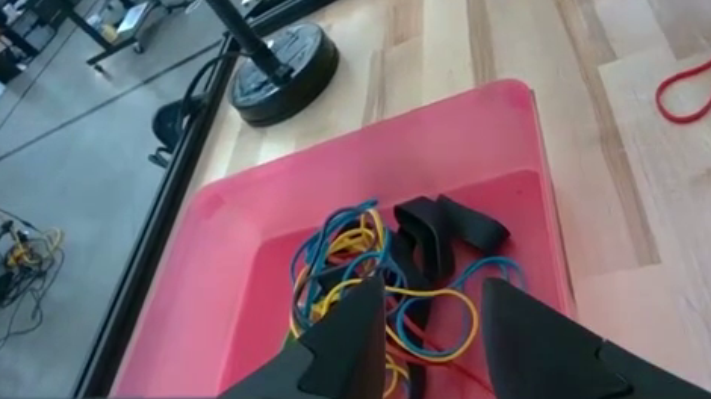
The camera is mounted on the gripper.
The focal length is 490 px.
3D dist pixel (8, 383) to pixel (99, 277)	21.9 inches
pixel (99, 277) distance to camera	90.6 inches
pixel (185, 287) observed depth	13.4 inches
line length pixel (424, 371) to pixel (604, 3)	11.7 inches
distance pixel (687, 207) to pixel (185, 287)	12.1 inches
distance camera to pixel (8, 383)	85.6 inches
